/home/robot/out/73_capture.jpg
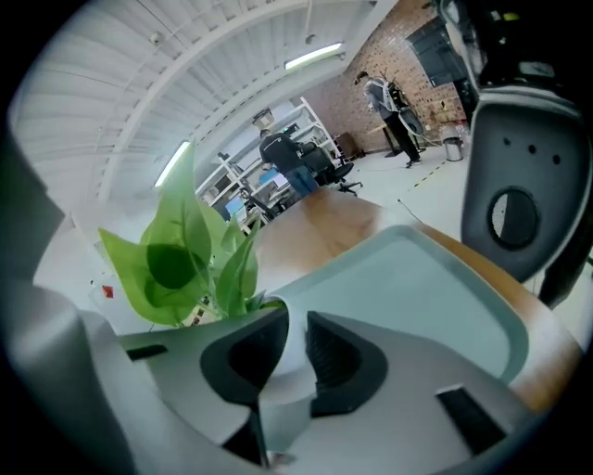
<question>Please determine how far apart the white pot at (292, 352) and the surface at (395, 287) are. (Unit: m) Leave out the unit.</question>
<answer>0.16</answer>
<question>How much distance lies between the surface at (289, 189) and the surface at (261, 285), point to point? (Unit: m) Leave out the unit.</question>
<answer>2.49</answer>
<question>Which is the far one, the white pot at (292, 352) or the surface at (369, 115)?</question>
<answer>surface at (369, 115)</answer>
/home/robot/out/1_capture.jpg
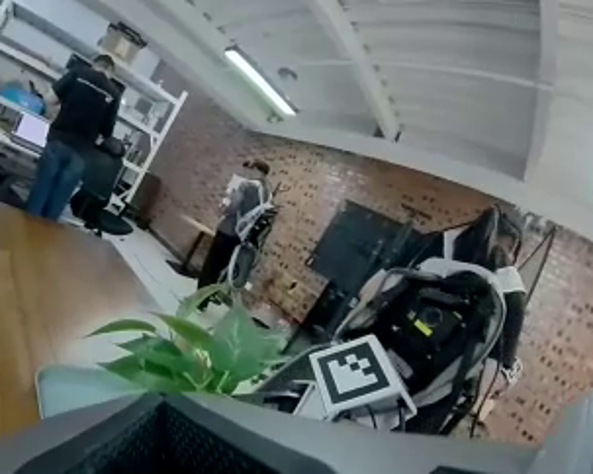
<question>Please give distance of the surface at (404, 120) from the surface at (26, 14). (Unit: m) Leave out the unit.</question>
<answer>4.03</answer>
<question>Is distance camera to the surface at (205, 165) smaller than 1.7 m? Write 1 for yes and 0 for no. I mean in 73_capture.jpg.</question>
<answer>0</answer>
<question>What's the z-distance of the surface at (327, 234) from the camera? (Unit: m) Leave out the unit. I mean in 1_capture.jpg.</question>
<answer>2.78</answer>
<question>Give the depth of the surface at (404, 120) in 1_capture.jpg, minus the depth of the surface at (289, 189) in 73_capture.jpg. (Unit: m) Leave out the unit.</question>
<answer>0.90</answer>
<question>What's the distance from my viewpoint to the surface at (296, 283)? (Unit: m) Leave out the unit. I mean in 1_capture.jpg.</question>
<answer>3.14</answer>
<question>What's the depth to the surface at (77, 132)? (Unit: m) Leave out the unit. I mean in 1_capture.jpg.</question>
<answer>1.56</answer>
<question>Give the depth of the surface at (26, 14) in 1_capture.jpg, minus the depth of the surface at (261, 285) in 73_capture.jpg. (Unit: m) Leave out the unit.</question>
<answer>1.12</answer>
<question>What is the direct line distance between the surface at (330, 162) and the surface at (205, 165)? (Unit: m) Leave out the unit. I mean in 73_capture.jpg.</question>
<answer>3.10</answer>
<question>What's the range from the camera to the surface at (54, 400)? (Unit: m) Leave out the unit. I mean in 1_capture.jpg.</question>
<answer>0.23</answer>
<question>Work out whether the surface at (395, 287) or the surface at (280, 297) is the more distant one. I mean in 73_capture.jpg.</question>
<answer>surface at (280, 297)</answer>
